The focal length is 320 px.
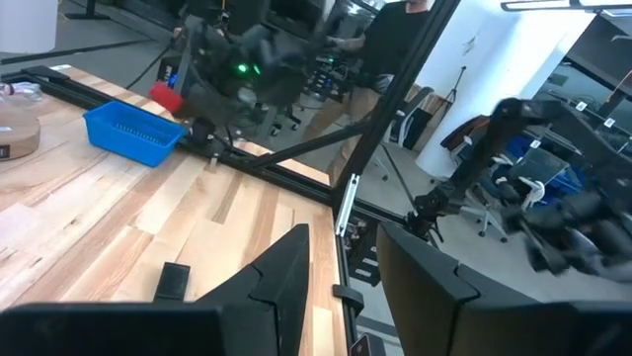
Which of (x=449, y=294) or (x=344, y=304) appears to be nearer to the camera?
(x=449, y=294)

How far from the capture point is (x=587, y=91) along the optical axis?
4579 millimetres

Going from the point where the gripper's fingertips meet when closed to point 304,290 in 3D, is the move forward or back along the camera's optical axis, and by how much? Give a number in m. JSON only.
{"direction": "back", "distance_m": 0.018}

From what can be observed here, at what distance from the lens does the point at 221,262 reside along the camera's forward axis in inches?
20.25

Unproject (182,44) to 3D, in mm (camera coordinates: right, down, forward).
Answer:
(-183, -183, 428)

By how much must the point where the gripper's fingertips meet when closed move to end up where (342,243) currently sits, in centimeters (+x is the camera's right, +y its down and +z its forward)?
(4.4, 12.2, 61.1)

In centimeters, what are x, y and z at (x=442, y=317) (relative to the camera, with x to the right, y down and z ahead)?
(2.5, 2.7, 6.3)

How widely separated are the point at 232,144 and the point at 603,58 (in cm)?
575.4

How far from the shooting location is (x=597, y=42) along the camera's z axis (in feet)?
14.50

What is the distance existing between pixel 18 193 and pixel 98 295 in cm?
21.6

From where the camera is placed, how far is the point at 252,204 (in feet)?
2.28

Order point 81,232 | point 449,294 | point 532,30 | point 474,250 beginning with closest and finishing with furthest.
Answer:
point 449,294 < point 81,232 < point 474,250 < point 532,30

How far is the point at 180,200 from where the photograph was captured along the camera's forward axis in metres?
0.60

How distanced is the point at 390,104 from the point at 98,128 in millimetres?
594

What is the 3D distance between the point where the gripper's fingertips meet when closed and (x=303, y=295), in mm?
28

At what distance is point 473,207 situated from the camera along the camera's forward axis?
4.33 metres

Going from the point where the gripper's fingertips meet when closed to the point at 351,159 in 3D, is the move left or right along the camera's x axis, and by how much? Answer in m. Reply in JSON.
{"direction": "right", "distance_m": 0.071}

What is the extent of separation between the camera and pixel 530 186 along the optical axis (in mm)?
3629

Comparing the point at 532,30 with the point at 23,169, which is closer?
the point at 23,169

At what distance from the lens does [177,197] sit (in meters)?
0.60

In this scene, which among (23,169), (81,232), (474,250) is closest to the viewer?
(81,232)

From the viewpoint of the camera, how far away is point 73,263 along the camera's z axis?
404mm

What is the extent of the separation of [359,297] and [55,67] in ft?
3.09

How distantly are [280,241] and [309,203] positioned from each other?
0.72m

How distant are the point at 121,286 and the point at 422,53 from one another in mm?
669

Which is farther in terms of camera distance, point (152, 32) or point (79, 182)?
point (152, 32)

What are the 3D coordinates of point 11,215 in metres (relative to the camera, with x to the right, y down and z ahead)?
(-0.409, 0.045, 0.422)
